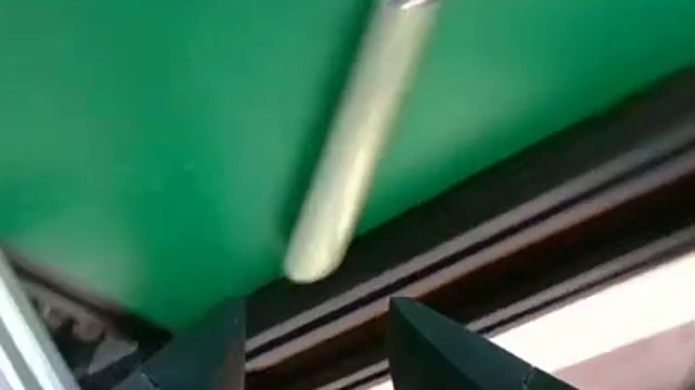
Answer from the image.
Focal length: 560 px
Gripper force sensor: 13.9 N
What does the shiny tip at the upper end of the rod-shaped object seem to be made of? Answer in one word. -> Metal
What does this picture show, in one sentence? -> A blurry close-up shows a pale rod-shaped object in front of a green surface, with dark rail-like edging running diagonally below it and the gripper's dark fingers at the bottom.
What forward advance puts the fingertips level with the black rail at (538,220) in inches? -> 2.8in along the approach axis.
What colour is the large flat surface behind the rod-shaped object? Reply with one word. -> Green
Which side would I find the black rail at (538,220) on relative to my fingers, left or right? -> It's right for the black rail at (538,220).
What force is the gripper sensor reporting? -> The gripper force sensor reports 13.9 N.
